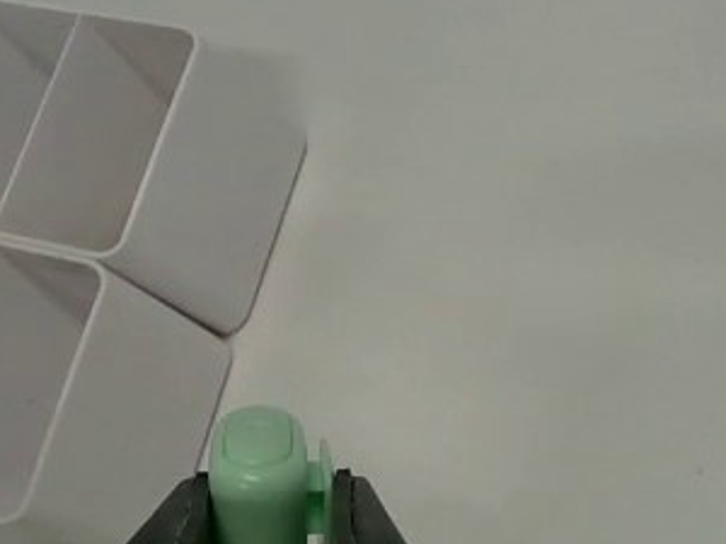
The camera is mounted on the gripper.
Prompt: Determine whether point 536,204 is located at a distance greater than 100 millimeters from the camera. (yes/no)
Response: Yes

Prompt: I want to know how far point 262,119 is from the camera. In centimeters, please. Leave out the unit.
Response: 38.1

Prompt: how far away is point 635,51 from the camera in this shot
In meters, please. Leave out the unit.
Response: 0.330

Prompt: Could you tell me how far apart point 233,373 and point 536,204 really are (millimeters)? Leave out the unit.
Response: 132

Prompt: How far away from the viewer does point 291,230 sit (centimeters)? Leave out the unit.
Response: 38.7

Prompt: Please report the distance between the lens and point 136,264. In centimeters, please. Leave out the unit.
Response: 33.3

